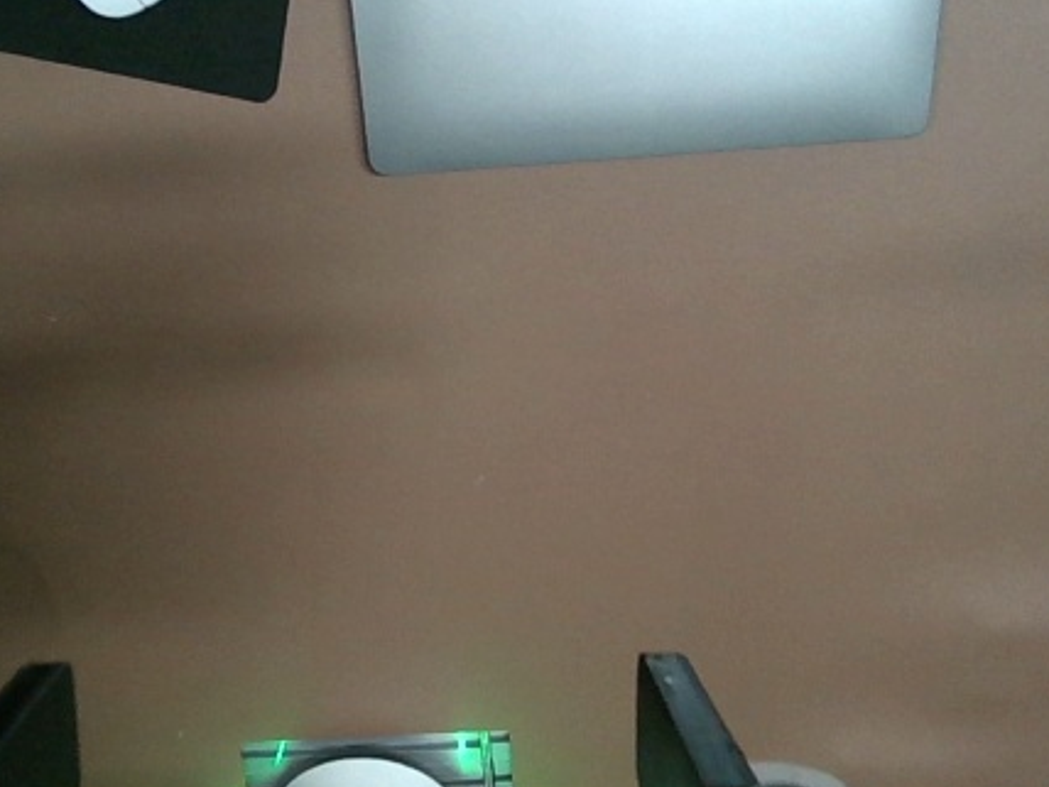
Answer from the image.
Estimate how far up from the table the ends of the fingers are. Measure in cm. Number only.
39.5
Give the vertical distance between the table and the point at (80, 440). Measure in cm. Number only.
0.0
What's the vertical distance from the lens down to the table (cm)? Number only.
52.5
